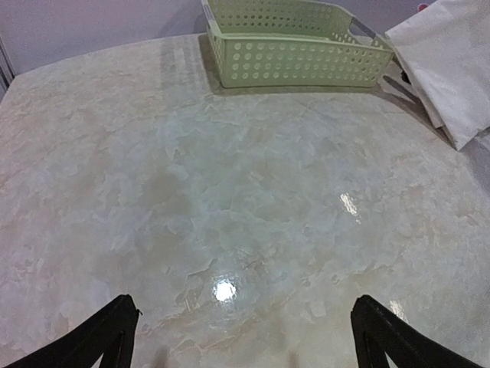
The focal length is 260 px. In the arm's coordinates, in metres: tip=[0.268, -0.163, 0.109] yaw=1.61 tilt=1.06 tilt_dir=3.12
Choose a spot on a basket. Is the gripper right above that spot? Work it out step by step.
Basket: at (268, 42)
Going straight down, the gripper lands at: (229, 328)
Error right in the picture: about 0.033 m
Error up in the picture: about 0.299 m
Picture right, in the arm's axes = (cos(yaw), sin(yaw)) = (cos(1.61), sin(1.61)) = (-0.039, 0.999)
Picture up, in the arm's axes = (-sin(yaw), cos(yaw)) = (-0.999, -0.039)
Move = error right * picture right + error up * picture up = 0.033 * (-0.039, 0.999) + 0.299 * (-0.999, -0.039) = (-0.300, 0.021) m
New position = tip + move = (0.268, -0.163) + (-0.300, 0.021) = (-0.032, -0.142) m
Length of the move = sqrt((-0.300)^2 + 0.021^2) = 0.301 m
Lined up (within 0.02 m)? 0.301 >= 0.02, so no
